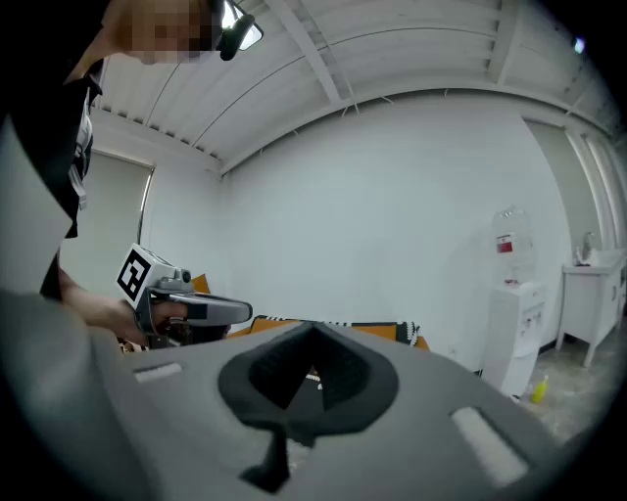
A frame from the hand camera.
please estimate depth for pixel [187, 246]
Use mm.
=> 1473 mm
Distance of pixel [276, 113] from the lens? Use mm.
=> 1369 mm
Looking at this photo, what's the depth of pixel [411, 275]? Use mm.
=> 960 mm
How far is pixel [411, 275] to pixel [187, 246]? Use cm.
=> 231 cm
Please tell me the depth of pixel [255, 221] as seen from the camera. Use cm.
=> 170 cm
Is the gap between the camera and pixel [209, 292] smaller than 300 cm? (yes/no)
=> yes
